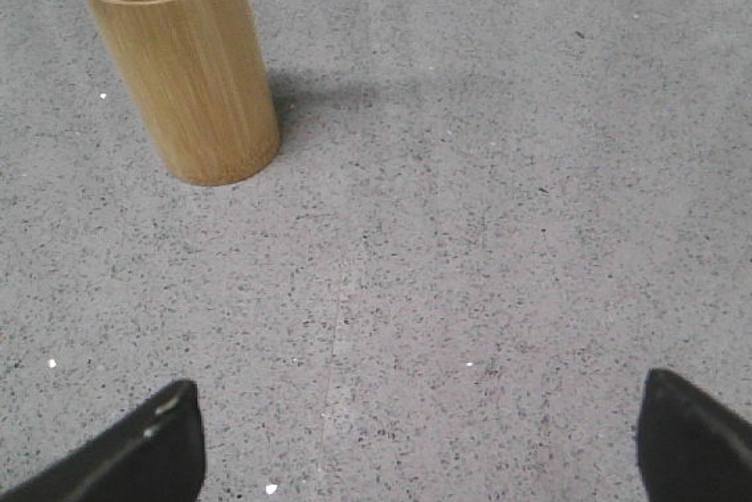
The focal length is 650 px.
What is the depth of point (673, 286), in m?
0.36
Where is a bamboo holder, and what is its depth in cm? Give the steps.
Position in the image: (178, 35)
Endpoints: (127, 84), (253, 24)
Apparent size = √((253 - 127)² + (84 - 24)²) = 140 px
Physical size ≈ 7.6 cm
Distance = focal length · physical size / apparent size = 650 · 7.6 / 140 = 35.3 cm
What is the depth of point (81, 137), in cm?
45.5
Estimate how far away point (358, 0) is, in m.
0.56
